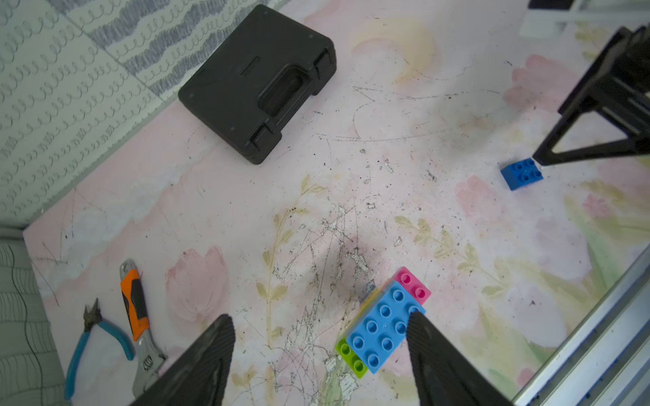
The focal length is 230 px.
> lateral/vertical alignment correction for the black plastic case near [272, 65]
Tell me briefly.
It needs 80mm to the left and 101mm up.
> How much do the fingers need to go left or right to get in line with the light blue brick near [377, 333]? Tell me briefly.
Roughly 47mm to the right for the light blue brick near [377, 333].
> Is the pink brick near [407, 279] within a radius of 80mm around the gripper fingertips? Write 1 for yes and 0 for no.
0
